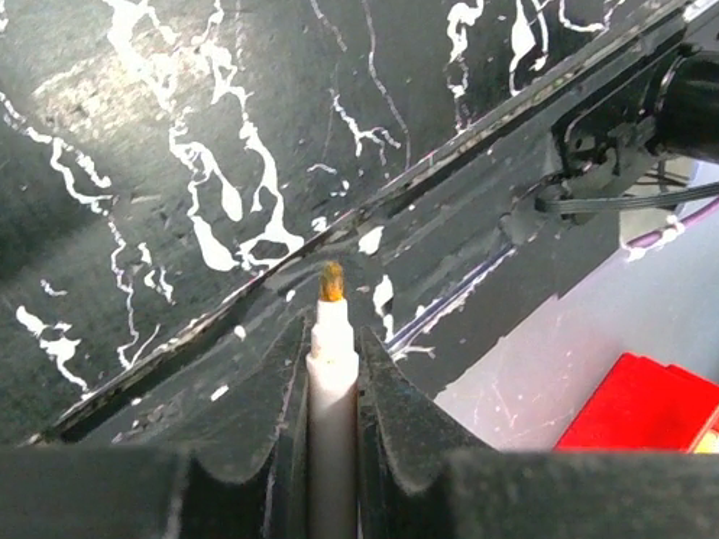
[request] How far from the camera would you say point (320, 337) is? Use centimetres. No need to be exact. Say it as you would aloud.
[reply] Twelve centimetres.
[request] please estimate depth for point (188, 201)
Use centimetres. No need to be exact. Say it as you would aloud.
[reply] Twenty-two centimetres.
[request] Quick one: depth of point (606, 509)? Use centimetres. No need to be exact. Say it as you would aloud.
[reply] Three centimetres.
